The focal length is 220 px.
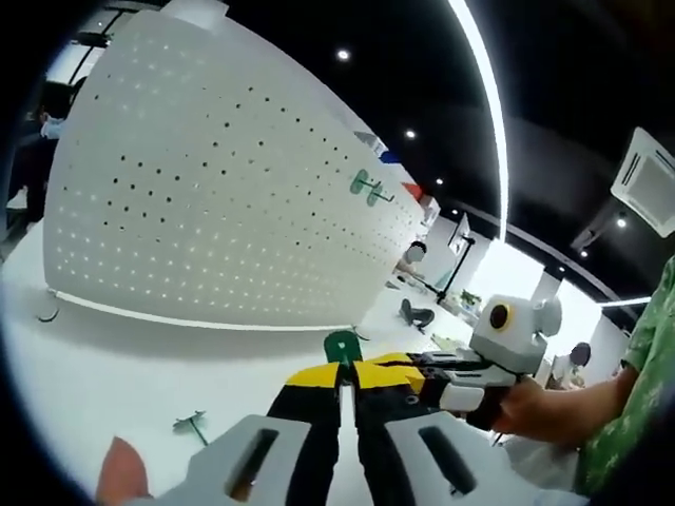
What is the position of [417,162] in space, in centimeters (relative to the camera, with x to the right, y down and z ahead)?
(150.3, -193.4, 406.2)

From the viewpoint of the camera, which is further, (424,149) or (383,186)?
(424,149)

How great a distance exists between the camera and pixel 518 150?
196.3 centimetres

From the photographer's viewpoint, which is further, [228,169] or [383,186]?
[383,186]

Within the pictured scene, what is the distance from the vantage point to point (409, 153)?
3846 millimetres

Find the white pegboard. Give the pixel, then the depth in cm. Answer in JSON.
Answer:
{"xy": [211, 179], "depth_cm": 21.7}

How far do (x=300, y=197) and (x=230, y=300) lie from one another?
0.624 ft

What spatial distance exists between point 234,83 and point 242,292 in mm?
292

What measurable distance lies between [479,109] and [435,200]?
10.156ft

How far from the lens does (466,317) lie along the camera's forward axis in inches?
116.96

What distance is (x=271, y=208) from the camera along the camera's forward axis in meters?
0.288

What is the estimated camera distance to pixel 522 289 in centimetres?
391.0

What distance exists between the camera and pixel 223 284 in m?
0.290

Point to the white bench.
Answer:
(127,380)

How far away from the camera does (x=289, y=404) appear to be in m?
0.063

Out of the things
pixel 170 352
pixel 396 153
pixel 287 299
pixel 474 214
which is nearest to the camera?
pixel 170 352

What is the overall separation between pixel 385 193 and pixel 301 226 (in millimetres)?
189

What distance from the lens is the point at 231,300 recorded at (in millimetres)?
312

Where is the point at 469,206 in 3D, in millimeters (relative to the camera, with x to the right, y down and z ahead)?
(2956, -1214, 4503)

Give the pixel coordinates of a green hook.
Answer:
(342, 346)
